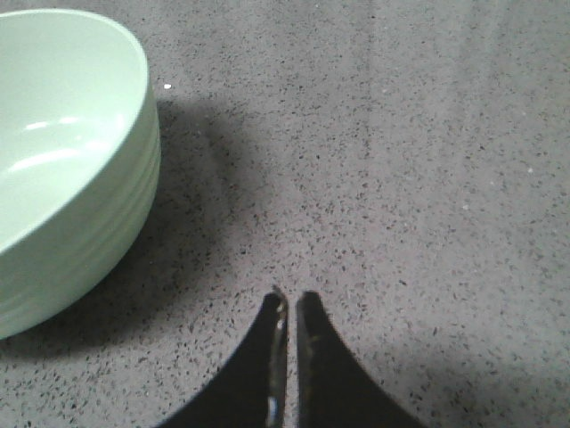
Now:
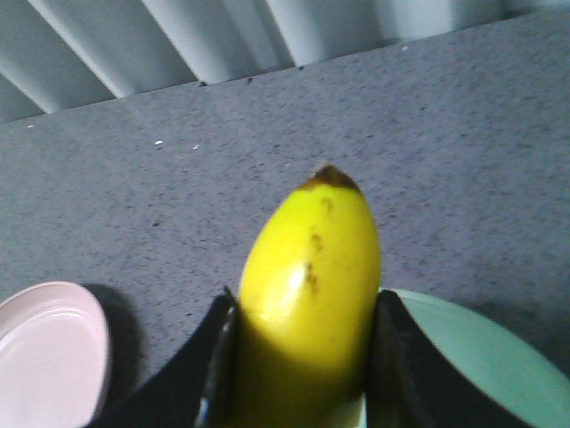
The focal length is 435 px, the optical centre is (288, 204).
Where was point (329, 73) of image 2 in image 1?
out of view
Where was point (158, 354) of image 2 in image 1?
out of view
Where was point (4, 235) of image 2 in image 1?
out of view
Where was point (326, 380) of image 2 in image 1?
on the gripper
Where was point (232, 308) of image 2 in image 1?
on the gripper
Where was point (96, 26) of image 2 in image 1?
out of view
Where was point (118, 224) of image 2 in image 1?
out of view
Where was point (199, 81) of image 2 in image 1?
out of view
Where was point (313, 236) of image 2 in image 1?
out of view
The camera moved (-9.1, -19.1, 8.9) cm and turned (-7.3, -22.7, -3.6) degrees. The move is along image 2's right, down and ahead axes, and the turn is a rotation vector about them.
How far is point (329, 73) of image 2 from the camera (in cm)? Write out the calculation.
In image 1: out of view, so can't triangulate
Depth ≈ 45.2 cm
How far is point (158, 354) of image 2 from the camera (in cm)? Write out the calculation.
In image 1: out of view, so can't triangulate
Depth ≈ 33.9 cm
